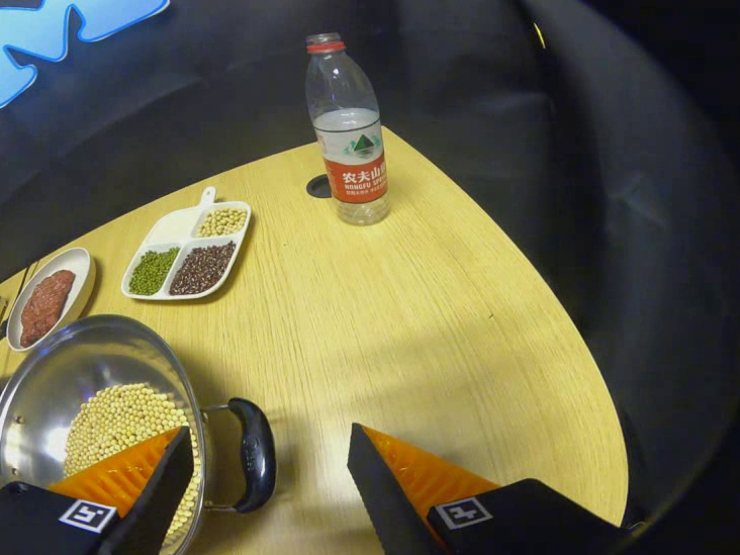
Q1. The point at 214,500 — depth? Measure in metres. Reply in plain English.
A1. Looking through the camera, the point at 214,500 is about 0.162 metres away.

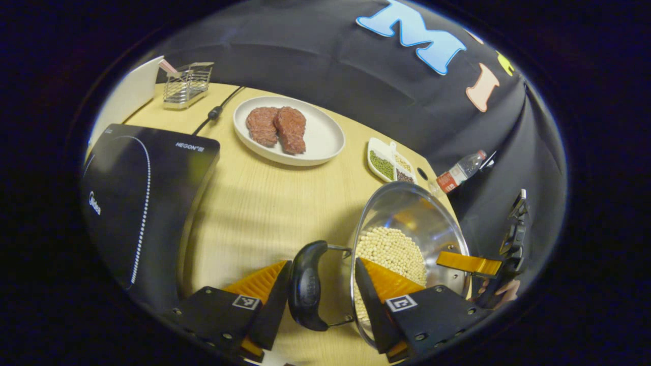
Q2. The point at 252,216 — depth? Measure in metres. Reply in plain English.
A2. Looking through the camera, the point at 252,216 is about 0.183 metres away.

